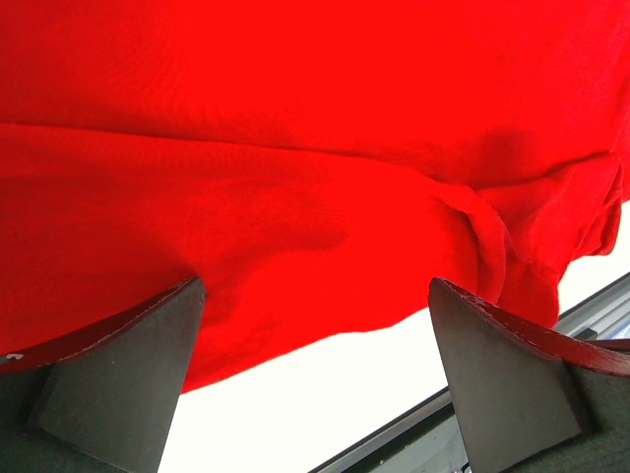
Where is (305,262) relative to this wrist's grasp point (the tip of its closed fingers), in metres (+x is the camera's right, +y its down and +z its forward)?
(-0.004, -0.009, 0.017)

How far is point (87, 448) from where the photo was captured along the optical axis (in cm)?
7.7

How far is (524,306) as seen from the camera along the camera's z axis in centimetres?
27.2

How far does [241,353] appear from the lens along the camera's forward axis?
164 mm

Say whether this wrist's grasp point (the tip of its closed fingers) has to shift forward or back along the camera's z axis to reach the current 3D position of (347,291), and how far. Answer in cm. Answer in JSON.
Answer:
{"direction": "forward", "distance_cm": 3.6}

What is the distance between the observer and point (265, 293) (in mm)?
161

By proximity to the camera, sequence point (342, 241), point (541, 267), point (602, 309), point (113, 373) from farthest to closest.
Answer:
point (602, 309) → point (541, 267) → point (342, 241) → point (113, 373)

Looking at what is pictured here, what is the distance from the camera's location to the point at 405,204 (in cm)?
18.6

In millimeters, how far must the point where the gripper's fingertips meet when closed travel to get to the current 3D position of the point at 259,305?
27

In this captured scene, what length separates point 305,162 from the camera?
15.0 centimetres

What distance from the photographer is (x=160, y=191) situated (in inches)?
4.99

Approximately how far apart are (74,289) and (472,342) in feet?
0.403

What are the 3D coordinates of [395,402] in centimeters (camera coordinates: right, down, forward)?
(5.3, 10.9, 26.2)

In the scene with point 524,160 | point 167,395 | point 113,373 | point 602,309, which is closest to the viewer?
point 113,373

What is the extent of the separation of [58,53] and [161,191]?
0.045 m

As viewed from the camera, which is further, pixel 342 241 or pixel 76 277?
pixel 342 241

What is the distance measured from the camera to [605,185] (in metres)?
0.277

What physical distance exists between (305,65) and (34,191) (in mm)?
95

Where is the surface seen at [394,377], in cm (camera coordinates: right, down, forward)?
(4.9, 8.7, 25.0)

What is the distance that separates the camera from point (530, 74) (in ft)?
0.677

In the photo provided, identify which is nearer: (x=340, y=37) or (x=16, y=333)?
(x=16, y=333)

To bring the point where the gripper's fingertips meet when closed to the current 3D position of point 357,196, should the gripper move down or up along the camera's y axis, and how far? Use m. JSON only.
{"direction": "up", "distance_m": 0.037}

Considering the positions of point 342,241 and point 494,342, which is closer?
point 494,342

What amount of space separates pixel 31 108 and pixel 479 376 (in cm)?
14.0

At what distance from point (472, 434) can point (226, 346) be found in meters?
0.097

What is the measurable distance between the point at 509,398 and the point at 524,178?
188 millimetres

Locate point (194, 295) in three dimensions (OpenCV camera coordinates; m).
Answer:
(-0.045, 0.019, 0.141)
